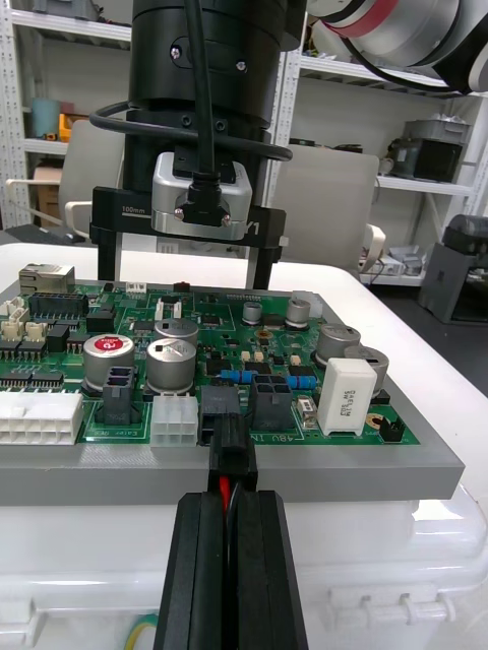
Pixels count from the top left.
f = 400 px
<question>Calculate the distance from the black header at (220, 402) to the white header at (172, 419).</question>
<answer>0.017 m</answer>
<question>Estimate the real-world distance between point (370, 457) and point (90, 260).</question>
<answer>0.723 m</answer>
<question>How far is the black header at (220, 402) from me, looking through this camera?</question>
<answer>0.131 m</answer>
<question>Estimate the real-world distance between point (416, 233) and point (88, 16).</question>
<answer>2.640 m</answer>
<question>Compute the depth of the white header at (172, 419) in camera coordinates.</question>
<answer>0.122 m</answer>
